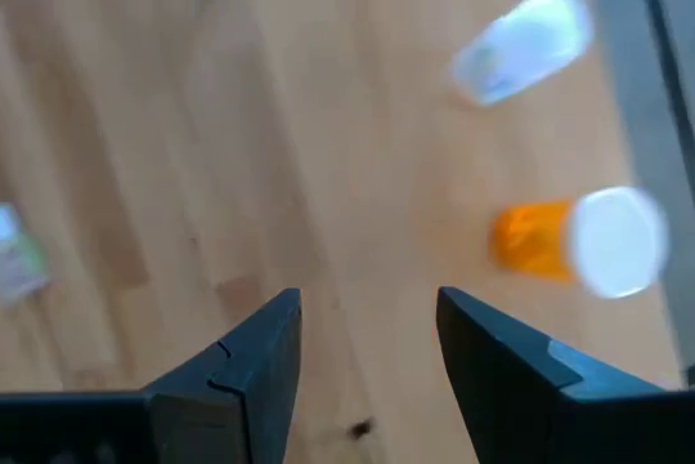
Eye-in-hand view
how much further forward from the jaw tips to the white cap at (618,230)
A rough figure will do.
7 centimeters from the fingertips.
What side-to-side motion aligns the claw with the white cap at (618,230)? A rough figure will do.
About 11 centimeters to the right.
